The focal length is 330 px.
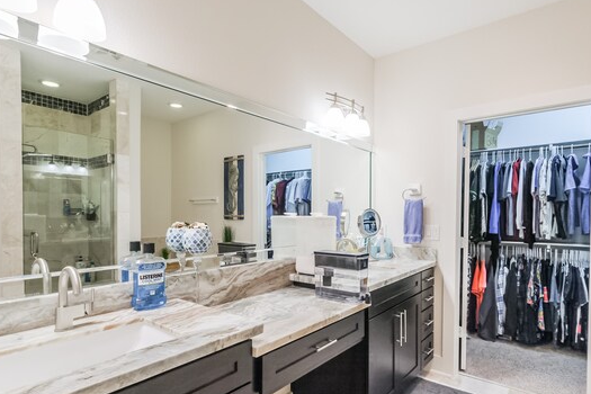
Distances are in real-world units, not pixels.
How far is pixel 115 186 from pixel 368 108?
232 cm

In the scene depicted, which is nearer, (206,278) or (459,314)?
(206,278)

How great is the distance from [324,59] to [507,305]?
286 cm

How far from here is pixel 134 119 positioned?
1.48m

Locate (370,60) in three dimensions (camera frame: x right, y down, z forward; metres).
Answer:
(0.71, -1.27, 3.13)

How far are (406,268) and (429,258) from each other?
0.51 metres

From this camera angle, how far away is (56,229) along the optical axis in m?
1.24

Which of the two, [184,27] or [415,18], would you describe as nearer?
[184,27]

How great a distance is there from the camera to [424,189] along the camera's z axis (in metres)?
2.79

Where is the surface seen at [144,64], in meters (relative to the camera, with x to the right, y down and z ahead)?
(-0.64, -0.56, 1.48)

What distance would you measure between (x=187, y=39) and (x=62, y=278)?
1187 mm

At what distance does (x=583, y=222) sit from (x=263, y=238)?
2.87 metres

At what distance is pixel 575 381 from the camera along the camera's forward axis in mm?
2413

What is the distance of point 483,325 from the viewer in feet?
10.4

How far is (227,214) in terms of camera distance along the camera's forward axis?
1.82 m

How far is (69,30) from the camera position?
1.22 m

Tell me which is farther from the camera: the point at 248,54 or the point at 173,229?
the point at 248,54

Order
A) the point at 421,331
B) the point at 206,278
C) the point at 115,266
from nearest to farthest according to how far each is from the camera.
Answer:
the point at 115,266 < the point at 206,278 < the point at 421,331

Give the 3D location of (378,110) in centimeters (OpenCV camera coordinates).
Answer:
(79, -81, 313)

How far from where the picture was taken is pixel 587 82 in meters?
2.12

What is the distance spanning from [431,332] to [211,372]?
7.24ft

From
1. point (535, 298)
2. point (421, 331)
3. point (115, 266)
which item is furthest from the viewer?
point (535, 298)

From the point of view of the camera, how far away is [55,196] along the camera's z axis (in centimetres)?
123
